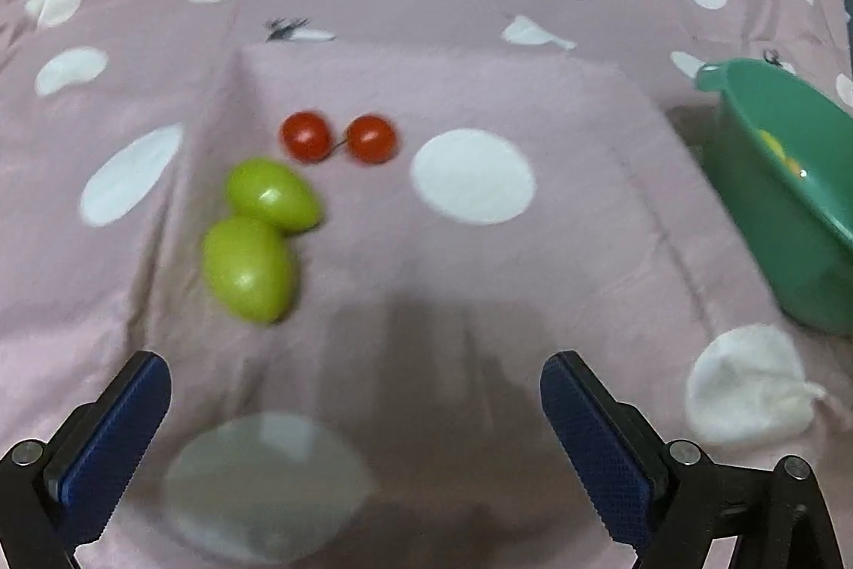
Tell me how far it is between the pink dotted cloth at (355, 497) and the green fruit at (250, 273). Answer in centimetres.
Roughly 9.1 cm.

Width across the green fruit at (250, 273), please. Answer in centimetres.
Roughly 3.5 cm.

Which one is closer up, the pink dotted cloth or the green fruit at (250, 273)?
The pink dotted cloth.

